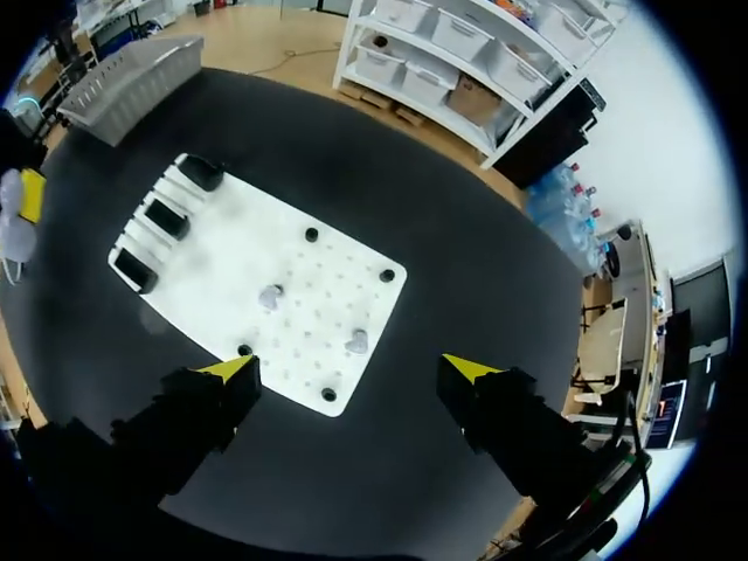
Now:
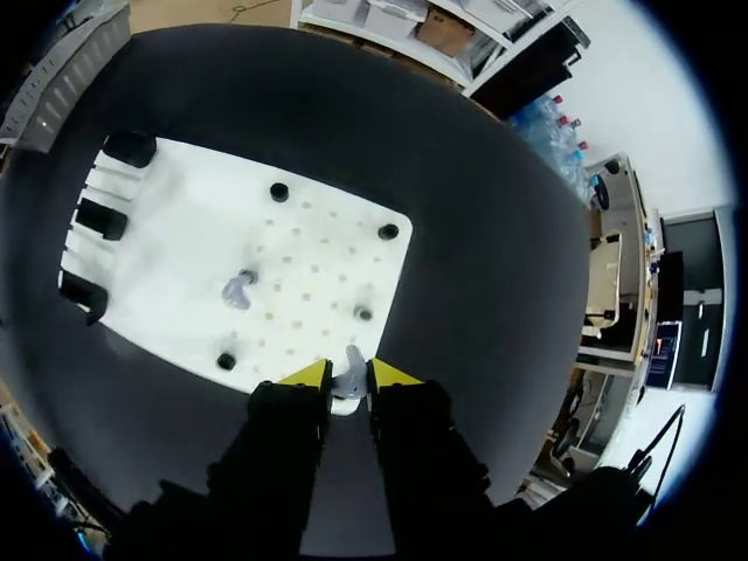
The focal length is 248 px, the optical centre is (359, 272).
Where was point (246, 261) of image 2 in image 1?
[277, 279]
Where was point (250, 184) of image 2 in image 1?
[291, 224]
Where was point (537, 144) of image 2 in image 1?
[551, 213]
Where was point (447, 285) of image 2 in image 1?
[432, 326]
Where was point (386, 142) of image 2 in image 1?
[396, 207]
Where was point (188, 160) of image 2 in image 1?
[246, 196]
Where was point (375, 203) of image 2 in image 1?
[381, 254]
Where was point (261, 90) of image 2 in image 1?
[306, 151]
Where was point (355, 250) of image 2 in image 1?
[361, 287]
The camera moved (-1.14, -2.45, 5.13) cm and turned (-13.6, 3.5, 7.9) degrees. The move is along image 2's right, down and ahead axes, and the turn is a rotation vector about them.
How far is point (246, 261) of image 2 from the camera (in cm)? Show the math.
Same point in image 1: (277, 279)
Lens distortion: too large to triangulate
Depth by eye ≈ 15.1 cm
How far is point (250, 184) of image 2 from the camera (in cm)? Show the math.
Same point in image 1: (291, 224)
Lens distortion: too large to triangulate
Depth by eye ≈ 15.2 cm
